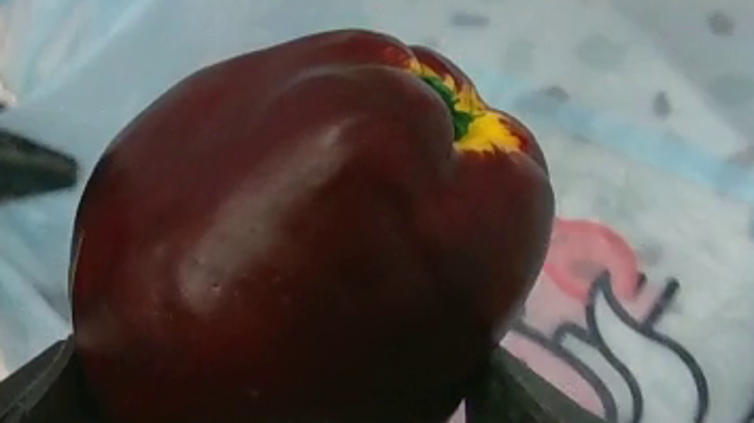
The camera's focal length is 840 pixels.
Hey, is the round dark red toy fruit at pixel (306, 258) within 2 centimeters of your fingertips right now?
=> no
